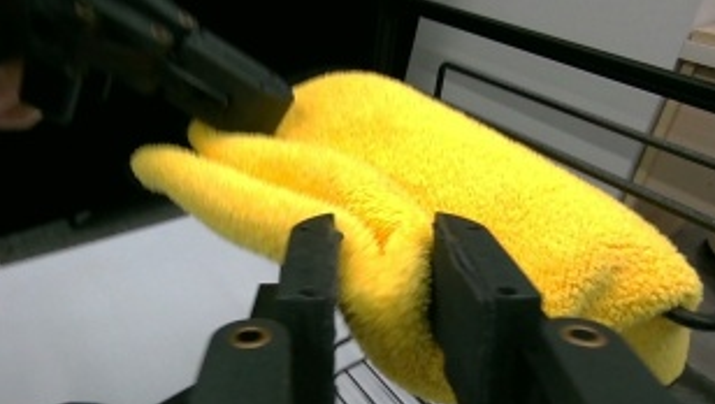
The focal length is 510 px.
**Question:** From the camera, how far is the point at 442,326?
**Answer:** 9.4 cm

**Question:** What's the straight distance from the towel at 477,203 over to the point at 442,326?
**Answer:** 4.8 cm

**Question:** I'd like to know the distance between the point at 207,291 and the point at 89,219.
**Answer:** 130.1 cm

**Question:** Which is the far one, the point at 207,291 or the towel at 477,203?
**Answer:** the point at 207,291

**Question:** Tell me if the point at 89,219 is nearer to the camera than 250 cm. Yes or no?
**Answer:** yes

